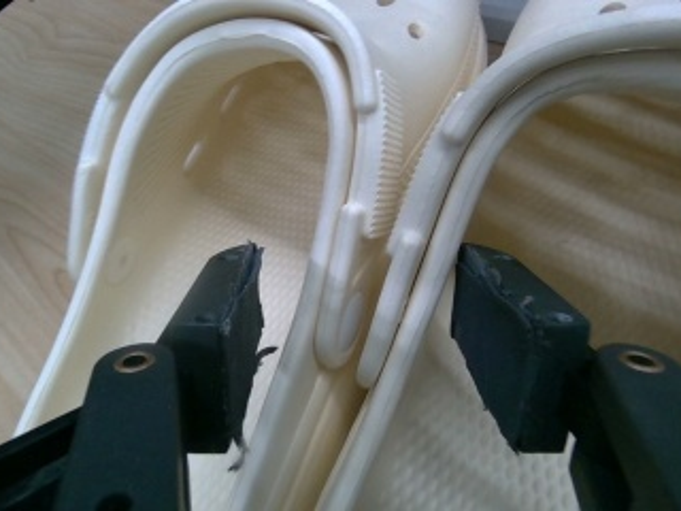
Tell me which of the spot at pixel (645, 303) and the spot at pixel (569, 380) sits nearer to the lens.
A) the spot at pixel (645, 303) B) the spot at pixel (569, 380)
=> B
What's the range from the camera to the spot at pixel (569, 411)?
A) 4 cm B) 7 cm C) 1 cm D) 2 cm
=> B
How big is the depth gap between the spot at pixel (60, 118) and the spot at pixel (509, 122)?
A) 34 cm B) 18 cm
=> B
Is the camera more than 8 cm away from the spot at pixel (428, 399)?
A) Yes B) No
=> A
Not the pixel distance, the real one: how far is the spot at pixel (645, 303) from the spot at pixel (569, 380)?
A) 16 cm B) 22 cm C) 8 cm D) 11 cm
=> D
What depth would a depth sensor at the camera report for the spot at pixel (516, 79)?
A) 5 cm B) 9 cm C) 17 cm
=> B
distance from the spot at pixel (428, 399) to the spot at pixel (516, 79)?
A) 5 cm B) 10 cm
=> B
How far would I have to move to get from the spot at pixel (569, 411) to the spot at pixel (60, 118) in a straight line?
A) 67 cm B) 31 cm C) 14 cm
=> B
